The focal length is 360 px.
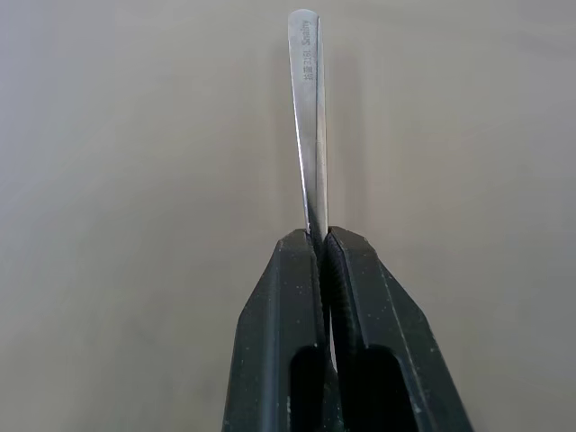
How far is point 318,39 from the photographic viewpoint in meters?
0.120

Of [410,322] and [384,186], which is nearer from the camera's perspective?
[410,322]

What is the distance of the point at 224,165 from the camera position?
0.130 m

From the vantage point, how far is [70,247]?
115mm

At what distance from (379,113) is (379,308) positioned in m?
0.098

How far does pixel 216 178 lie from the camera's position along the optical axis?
0.417ft

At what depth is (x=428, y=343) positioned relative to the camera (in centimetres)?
6.1

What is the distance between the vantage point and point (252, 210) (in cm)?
12.0

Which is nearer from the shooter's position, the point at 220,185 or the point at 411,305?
the point at 411,305

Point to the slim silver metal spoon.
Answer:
(307,117)

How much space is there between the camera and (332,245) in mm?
84

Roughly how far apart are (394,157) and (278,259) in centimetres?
7.8

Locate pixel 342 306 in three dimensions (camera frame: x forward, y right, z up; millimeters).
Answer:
(71, 11, -18)

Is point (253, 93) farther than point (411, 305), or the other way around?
point (253, 93)

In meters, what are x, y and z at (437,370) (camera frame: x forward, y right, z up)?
(0.057, 0.024, -0.025)

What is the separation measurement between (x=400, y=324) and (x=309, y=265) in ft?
0.069

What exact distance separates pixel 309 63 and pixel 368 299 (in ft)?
0.284

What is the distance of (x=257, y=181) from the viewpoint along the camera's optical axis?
0.126 m
